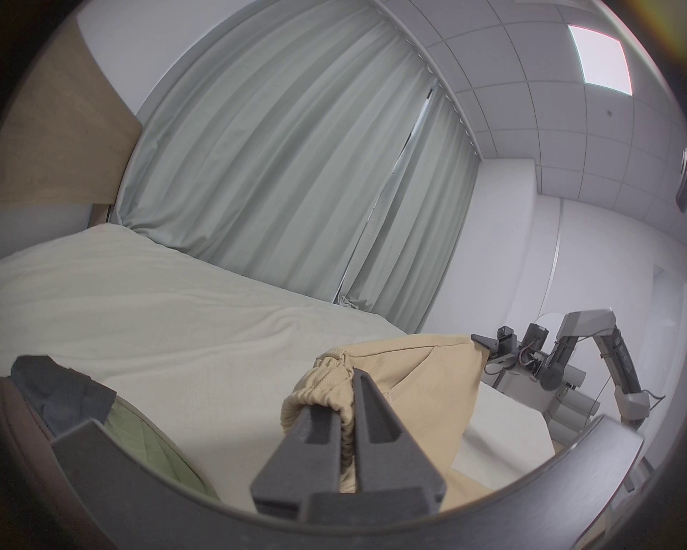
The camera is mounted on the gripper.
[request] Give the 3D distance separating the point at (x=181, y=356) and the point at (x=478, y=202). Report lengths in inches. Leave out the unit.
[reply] 114.5
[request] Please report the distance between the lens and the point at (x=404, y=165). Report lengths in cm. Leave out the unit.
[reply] 132.5
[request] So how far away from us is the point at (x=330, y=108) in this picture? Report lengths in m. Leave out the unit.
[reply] 0.883
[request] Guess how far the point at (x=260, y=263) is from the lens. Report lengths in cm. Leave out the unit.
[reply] 100.6
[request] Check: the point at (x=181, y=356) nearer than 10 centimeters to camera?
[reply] No.
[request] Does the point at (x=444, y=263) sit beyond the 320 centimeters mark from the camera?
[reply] No.
